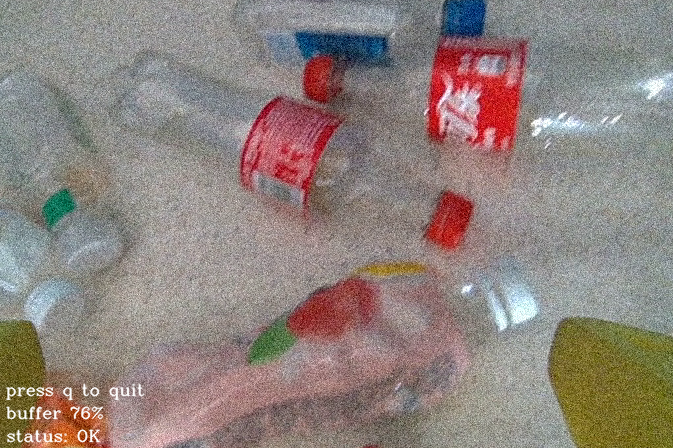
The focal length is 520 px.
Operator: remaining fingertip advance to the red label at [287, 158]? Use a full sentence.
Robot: The forward offset of the red label at [287, 158] from the gripper's fingertips along the tool axis is 7.4 inches.
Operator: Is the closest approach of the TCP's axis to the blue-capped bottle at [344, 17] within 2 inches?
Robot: Yes.
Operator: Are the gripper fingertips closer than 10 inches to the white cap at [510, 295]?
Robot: Yes.
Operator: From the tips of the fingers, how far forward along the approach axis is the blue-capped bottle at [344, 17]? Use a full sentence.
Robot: Only counting the approach direction, the blue-capped bottle at [344, 17] is forward of the fingertip plane by 10.3 inches.
